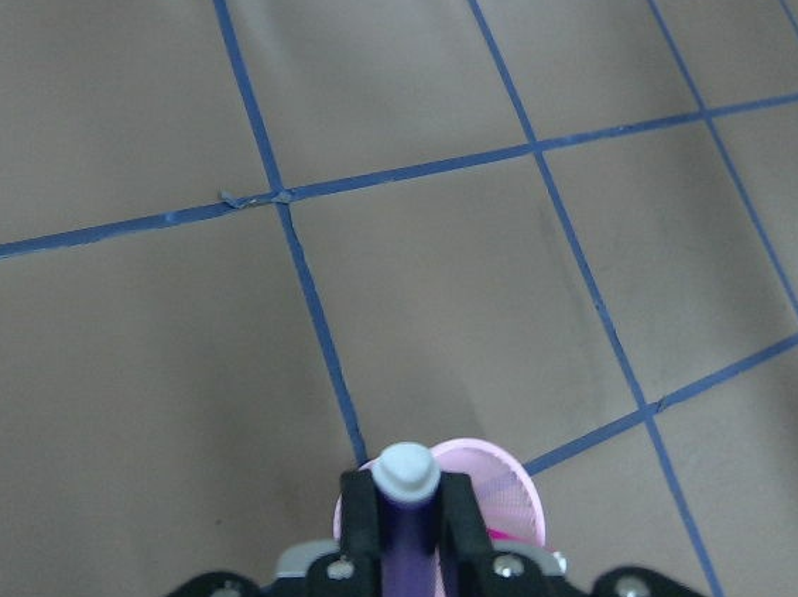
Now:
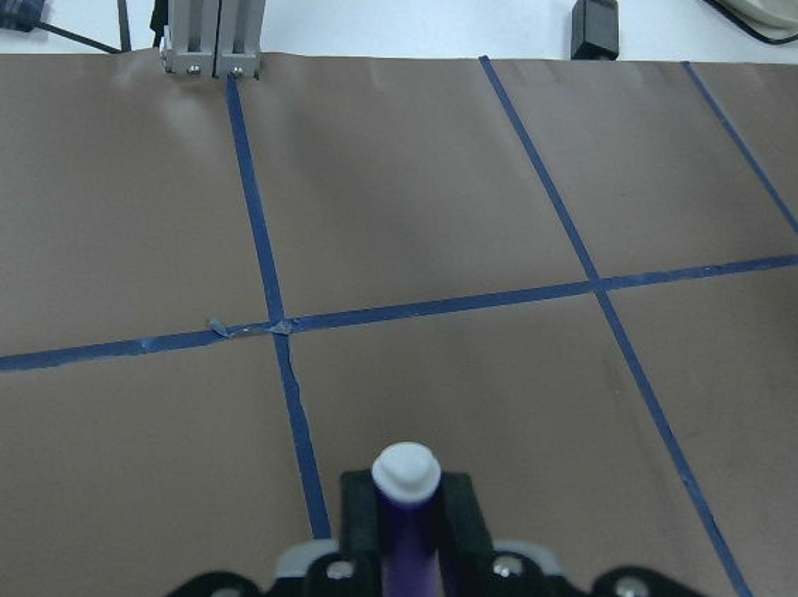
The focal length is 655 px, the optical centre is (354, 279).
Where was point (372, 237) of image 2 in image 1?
[349, 110]
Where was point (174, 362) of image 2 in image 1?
[197, 232]
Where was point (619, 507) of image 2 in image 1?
[549, 327]
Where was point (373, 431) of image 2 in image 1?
[365, 281]
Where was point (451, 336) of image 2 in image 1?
[421, 198]
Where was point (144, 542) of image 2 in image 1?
[199, 380]
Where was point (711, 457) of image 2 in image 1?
[616, 285]
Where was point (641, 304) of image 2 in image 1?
[569, 162]
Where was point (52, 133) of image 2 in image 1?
[39, 9]
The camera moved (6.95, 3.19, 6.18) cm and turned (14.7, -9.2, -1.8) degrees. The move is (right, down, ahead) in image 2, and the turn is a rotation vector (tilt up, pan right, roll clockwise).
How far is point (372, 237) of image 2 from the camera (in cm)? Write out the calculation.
Same point in image 1: (349, 110)
Lens distortion: small
Without the rotation = (349, 110) rotated by (-14.7, 9.2, 1.8) degrees = (457, 283)
Parallax in x = 457 - 372 = 85 px
Pixels from centre = 457 - 354 = 103 px
Depth = (focal length × move right - pixels from centre × move ahead) / parallax = (655 × 6.95 - 103 × 6.18) / 85 = (4552.25 - 636.54) / 85 = 3915.71 / 85 = 46.1 cm
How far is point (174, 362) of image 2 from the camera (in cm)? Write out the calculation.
Same point in image 1: (197, 232)
Lens distortion: small
Without the rotation = (197, 232) rotated by (-14.7, 9.2, 1.8) degrees = (303, 398)
Parallax in x = 303 - 174 = 129 px
Pixels from centre = 303 - 354 = -51 px
Depth = (focal length × move right - pixels from centre × move ahead) / parallax = (655 × 6.95 - (-51) × 6.18) / 129 = (4552.25 - (-315.18)) / 129 = 4867.43 / 129 = 37.7 cm
